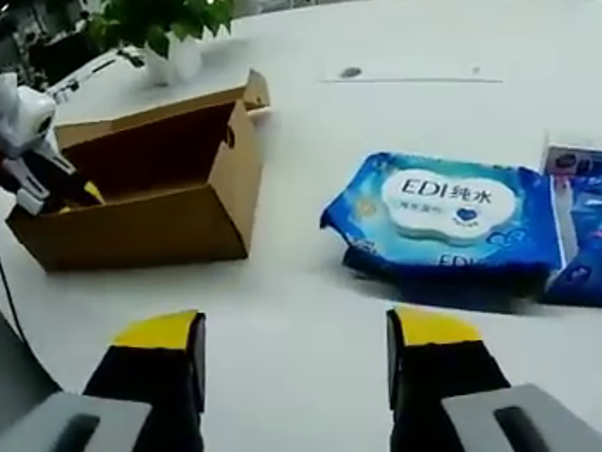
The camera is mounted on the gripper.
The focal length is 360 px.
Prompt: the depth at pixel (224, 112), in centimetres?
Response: approx. 38.9 cm

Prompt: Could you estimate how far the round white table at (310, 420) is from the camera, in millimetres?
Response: approx. 217 mm

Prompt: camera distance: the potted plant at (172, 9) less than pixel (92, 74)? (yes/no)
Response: yes

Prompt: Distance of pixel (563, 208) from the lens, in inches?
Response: approx. 8.4 in

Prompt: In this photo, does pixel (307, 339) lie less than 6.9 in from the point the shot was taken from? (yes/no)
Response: no

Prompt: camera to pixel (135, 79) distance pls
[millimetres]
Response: approx. 928 mm

